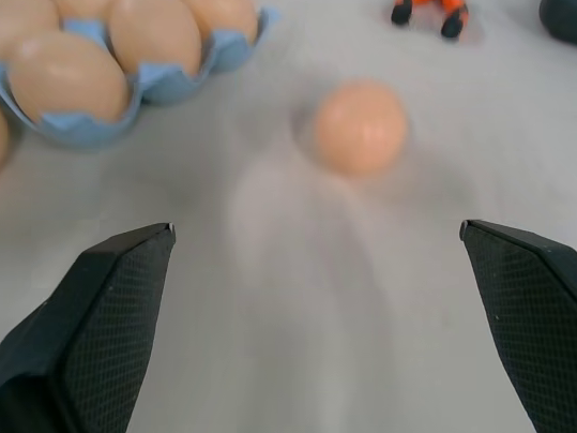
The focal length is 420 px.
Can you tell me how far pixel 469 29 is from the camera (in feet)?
1.053

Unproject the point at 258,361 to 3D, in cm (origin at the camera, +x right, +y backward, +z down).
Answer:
(-1.0, -14.2, 4.8)

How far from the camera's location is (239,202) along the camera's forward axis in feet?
0.615

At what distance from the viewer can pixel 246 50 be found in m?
0.227

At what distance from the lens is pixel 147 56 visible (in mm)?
189

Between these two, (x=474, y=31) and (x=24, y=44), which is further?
(x=474, y=31)

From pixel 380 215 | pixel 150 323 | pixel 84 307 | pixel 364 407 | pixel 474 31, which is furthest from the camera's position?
pixel 474 31

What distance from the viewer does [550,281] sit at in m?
0.068

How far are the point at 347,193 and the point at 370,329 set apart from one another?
0.068 m

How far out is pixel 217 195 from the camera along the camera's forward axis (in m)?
0.187

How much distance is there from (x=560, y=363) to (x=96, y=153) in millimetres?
192

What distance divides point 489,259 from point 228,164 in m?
0.134

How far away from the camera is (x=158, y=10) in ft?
0.621

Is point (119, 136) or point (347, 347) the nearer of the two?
point (347, 347)

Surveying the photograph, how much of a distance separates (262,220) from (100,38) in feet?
0.369

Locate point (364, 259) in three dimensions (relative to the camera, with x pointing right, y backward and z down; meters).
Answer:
(0.031, -0.172, 0.018)

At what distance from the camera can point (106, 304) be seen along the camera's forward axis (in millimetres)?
67

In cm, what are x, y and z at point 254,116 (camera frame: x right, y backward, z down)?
(-1.8, -22.2, -5.3)

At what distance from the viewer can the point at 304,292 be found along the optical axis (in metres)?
0.161

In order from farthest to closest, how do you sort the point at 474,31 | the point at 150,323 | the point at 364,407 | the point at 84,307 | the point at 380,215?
the point at 474,31, the point at 380,215, the point at 364,407, the point at 150,323, the point at 84,307

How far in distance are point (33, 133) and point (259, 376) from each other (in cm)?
15.8

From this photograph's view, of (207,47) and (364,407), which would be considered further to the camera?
(207,47)

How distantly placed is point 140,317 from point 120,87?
13.4 cm
